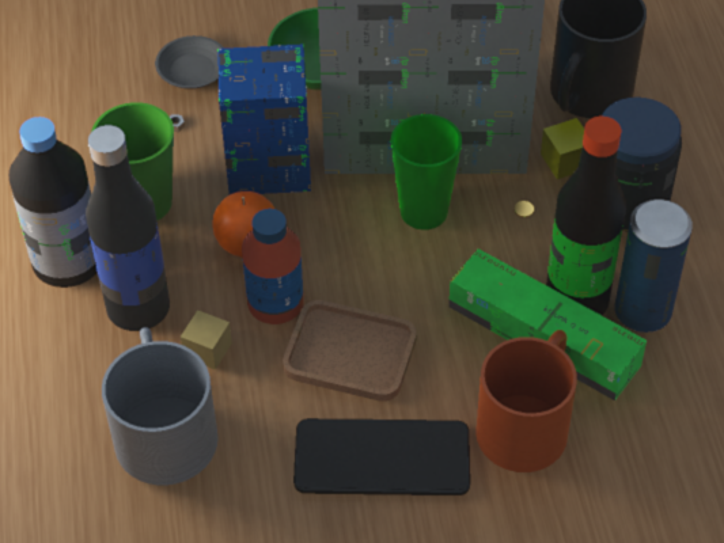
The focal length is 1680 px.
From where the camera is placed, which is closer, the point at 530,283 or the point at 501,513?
the point at 501,513

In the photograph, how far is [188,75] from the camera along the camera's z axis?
1.747 metres

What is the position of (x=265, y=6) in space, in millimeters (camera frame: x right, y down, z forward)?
(-104, -287, 1815)

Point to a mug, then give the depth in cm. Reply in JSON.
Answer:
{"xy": [594, 61], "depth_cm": 164.7}

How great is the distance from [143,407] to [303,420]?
144 millimetres

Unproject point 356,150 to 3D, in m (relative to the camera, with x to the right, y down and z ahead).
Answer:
(-0.005, -0.118, 1.638)

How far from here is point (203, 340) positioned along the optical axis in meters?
1.505

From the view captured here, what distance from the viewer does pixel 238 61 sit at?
1574mm

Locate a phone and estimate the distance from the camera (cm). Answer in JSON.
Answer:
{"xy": [382, 456], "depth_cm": 145.7}

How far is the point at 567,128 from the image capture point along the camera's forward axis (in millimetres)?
1652

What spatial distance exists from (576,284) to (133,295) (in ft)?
1.303

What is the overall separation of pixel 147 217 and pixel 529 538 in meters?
0.425

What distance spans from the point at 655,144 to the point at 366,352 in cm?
32.5

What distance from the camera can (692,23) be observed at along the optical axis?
179.2 centimetres

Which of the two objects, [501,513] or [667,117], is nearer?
[501,513]

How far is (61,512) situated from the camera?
4.709 feet

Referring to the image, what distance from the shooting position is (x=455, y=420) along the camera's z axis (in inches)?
58.64

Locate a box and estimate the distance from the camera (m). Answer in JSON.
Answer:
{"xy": [429, 31], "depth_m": 1.512}

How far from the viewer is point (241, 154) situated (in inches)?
63.12

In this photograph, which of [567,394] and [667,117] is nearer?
[567,394]
